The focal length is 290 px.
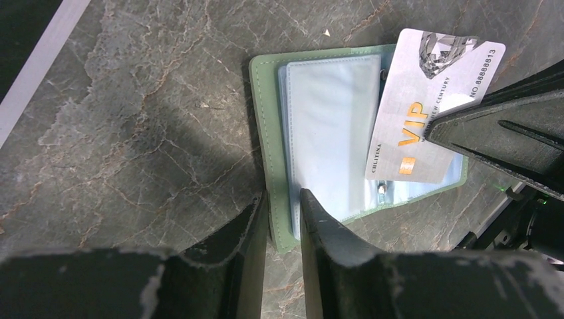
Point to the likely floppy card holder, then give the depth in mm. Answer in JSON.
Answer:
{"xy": [329, 126], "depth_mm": 154}

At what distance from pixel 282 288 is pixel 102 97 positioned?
139mm

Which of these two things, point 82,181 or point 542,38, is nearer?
point 82,181

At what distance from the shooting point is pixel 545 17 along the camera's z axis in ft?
0.748

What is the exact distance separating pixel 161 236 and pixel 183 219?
1.2 cm

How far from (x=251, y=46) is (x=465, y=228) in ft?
0.790

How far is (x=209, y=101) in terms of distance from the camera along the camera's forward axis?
0.421ft

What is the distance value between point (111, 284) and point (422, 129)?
0.172 meters

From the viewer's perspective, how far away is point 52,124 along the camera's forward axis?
105 millimetres

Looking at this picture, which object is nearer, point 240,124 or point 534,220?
point 240,124

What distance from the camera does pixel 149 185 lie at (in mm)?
126

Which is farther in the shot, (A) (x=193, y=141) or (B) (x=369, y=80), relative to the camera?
(B) (x=369, y=80)

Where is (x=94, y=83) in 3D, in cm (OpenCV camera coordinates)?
(-7.3, -2.9, 10.8)

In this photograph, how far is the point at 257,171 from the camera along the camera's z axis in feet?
0.485

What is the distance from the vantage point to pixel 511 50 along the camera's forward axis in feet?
0.717

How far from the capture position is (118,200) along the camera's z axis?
122mm

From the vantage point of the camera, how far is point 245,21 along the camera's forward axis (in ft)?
0.415

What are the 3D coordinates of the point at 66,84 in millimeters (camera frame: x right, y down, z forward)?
(-81, -28, 104)
